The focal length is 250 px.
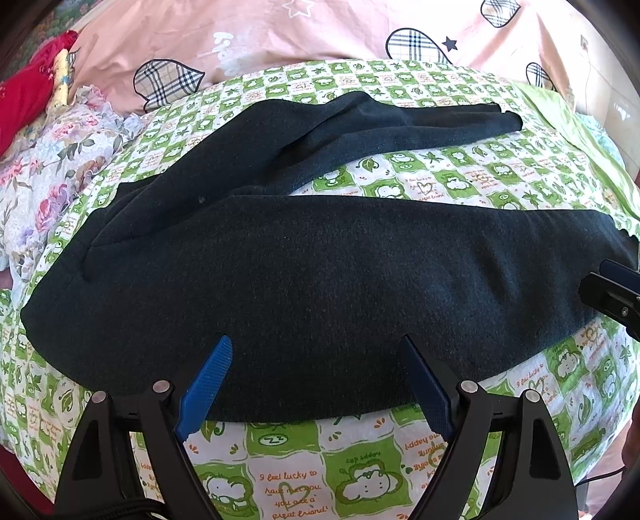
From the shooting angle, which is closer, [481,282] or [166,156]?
[481,282]

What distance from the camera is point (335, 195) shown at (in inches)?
7.46

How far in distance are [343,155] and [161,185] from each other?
0.582ft

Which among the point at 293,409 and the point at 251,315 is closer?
the point at 293,409

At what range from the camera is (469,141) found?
253 mm

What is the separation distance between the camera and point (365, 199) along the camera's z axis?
18.5 cm

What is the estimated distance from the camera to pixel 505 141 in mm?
250

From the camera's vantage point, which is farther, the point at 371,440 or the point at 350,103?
the point at 350,103

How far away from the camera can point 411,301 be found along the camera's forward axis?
0.144 metres

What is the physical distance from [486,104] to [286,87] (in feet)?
1.167

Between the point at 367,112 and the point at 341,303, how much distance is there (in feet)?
0.779

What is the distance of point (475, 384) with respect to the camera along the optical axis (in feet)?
0.228

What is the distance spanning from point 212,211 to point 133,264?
3.44 inches

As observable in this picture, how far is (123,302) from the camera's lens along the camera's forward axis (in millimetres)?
157

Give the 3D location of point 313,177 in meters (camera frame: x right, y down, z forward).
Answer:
(-0.001, -0.087, 0.225)

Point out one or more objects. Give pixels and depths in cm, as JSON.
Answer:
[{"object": "bed", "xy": [360, 472], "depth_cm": 9.6}]

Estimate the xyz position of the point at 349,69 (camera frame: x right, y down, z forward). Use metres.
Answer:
(0.065, -0.378, 0.350)

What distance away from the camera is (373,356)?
12.9 cm
